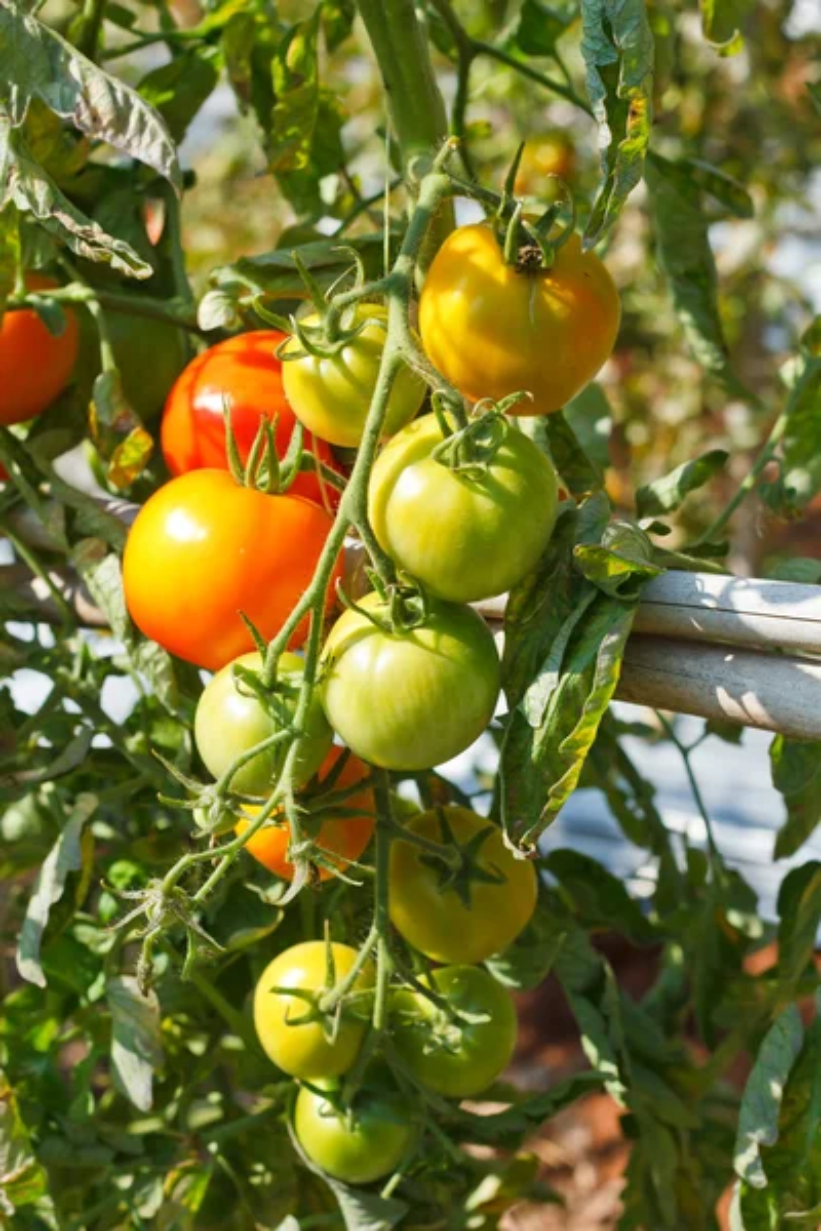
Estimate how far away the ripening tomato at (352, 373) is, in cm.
97.9
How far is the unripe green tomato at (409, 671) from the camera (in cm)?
95.1
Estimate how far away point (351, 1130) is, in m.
1.090
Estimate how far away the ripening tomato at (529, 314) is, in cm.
98.4
